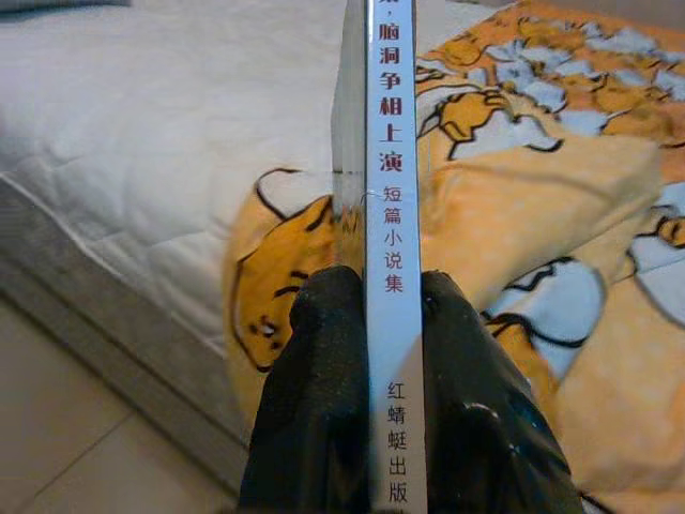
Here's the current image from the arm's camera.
[INFO] point (x=285, y=165) z-depth: 50.5 cm.
[INFO] point (x=143, y=464) distance from lens: 82.3 cm.
[INFO] point (x=639, y=357) camera depth: 32.6 cm.
[INFO] point (x=504, y=72) z-depth: 74.9 cm.
[INFO] point (x=247, y=172) distance to camera: 49.2 cm.
